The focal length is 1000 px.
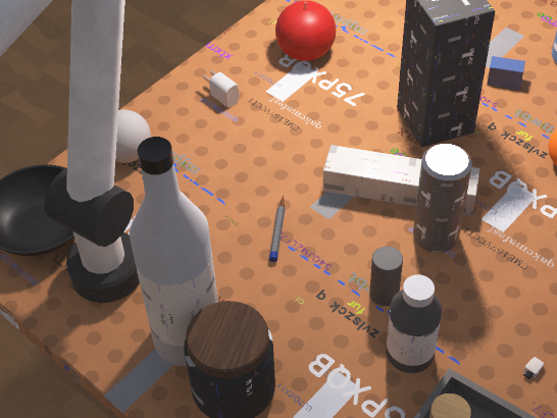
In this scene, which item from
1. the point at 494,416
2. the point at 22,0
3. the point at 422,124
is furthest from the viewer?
the point at 422,124

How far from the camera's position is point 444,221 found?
1108 millimetres

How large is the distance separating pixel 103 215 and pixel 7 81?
158.9 cm

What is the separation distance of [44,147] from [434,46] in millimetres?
1412

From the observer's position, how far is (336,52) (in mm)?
1379

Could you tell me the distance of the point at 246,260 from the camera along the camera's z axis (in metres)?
1.157

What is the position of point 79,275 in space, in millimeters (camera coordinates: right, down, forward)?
(-222, 74, 1106)

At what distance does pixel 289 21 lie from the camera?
1.319 meters

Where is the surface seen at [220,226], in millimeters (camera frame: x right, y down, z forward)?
(-69, 21, 1190)

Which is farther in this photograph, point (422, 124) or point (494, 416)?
point (422, 124)

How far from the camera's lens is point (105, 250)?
107.9cm

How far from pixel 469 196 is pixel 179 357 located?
38.3 cm

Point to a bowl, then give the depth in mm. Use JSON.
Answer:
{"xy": [22, 213], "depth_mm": 1205}

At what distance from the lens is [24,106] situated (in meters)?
2.428

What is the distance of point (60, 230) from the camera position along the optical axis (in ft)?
3.894

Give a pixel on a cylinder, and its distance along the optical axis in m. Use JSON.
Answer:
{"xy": [386, 274], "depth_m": 1.066}

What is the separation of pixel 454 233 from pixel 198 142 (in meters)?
0.353

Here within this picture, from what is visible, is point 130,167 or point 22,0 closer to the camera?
point 22,0

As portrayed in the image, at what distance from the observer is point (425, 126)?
1233mm
